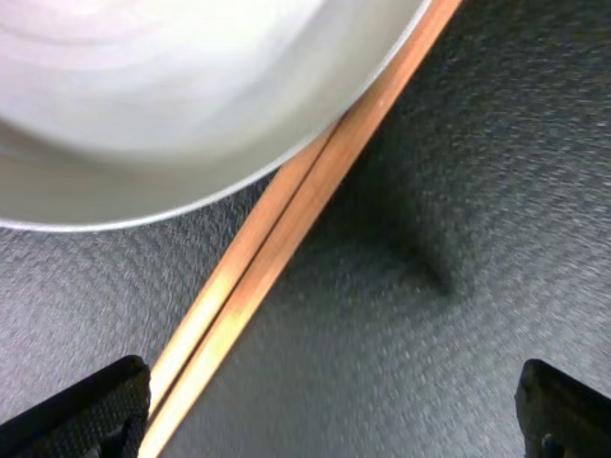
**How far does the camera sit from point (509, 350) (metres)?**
0.122 m

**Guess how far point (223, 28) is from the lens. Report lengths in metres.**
0.106 m

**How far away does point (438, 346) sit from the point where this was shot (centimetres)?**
12.4 cm

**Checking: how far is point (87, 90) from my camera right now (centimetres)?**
11.6 cm

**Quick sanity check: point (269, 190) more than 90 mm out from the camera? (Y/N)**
Y

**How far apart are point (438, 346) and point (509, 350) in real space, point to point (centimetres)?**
2.1 cm

